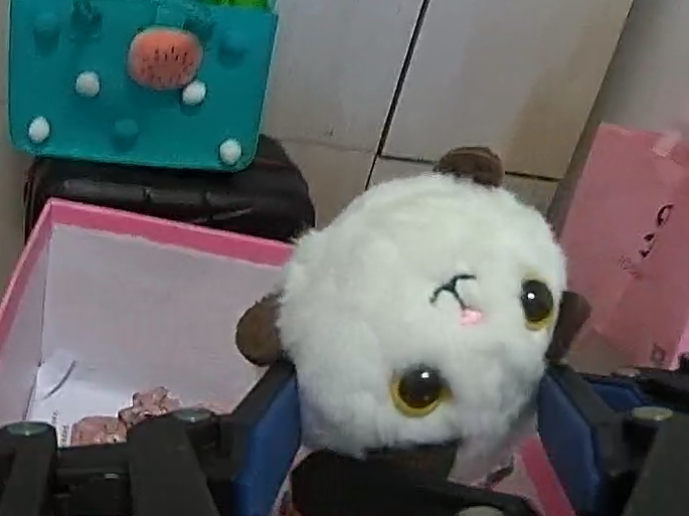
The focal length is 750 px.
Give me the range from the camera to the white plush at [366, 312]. Depth: 13.3 centimetres.
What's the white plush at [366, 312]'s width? Best guess: 5.2 centimetres.
